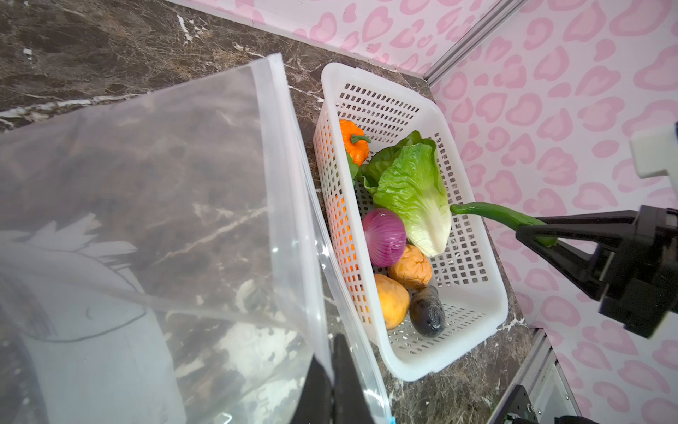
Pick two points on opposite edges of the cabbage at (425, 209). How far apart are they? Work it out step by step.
Physical size ~ 16.3 cm
Edges: (389, 147), (446, 244)
Size in the image = sqrt((446 - 389)**2 + (244 - 147)**2) = 113 px
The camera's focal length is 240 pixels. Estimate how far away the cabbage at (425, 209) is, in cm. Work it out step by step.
Depth = focal length * physical size / size in the image = 240 * 16.3 / 113 = 34.6 cm
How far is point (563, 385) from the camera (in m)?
0.578
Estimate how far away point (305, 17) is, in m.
0.455
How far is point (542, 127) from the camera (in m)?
0.569
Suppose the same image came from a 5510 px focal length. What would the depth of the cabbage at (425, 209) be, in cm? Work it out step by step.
Depth = focal length * physical size / size in the image = 5510 * 16.3 / 113 = 794.8 cm
